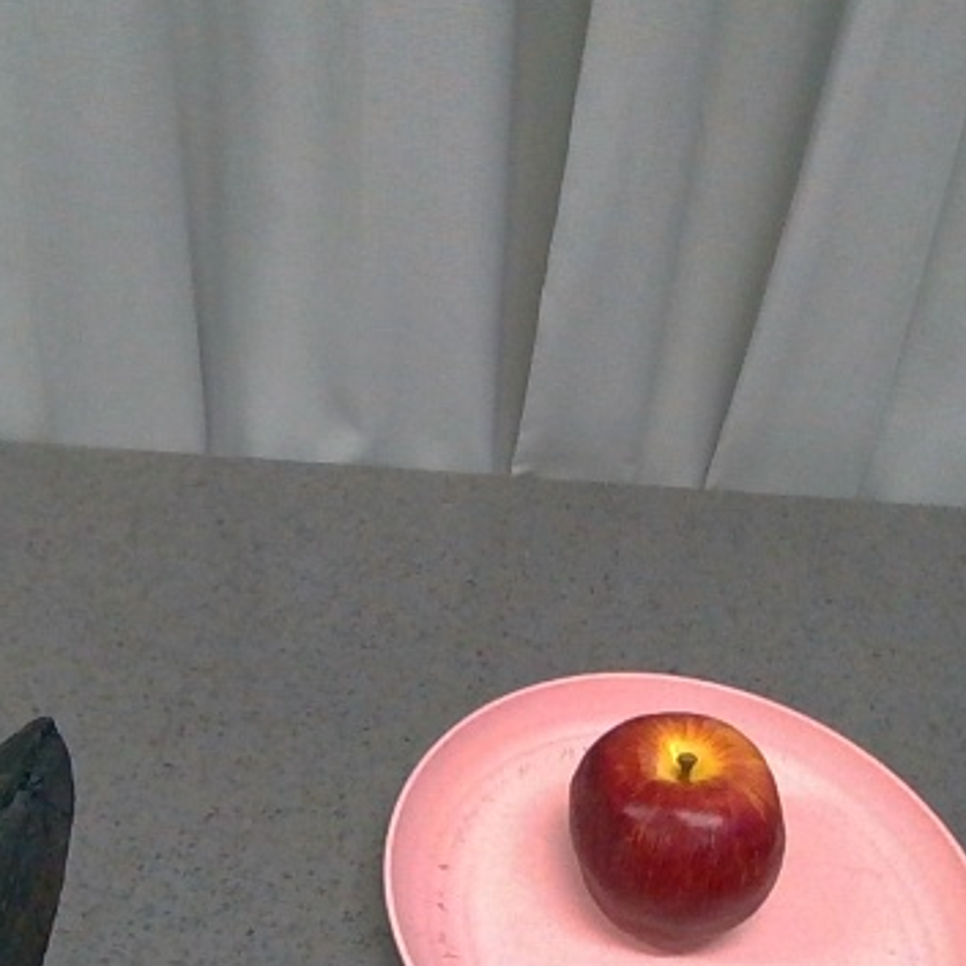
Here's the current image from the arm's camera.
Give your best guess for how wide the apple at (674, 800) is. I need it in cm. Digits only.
7.3

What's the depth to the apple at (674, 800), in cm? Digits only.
37.8

